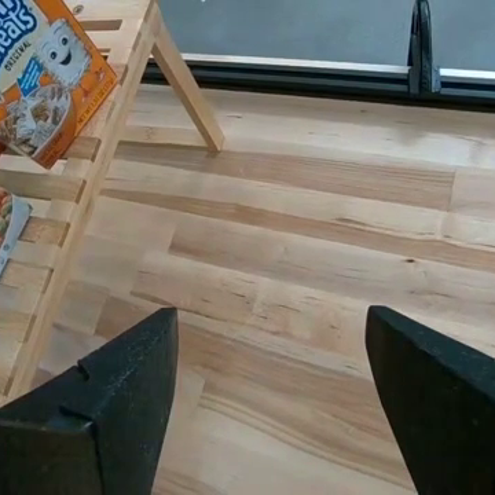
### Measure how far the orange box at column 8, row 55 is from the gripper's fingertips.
19cm away.

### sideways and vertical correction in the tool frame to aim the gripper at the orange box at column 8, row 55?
Move the gripper 12cm to the left and 7cm up.

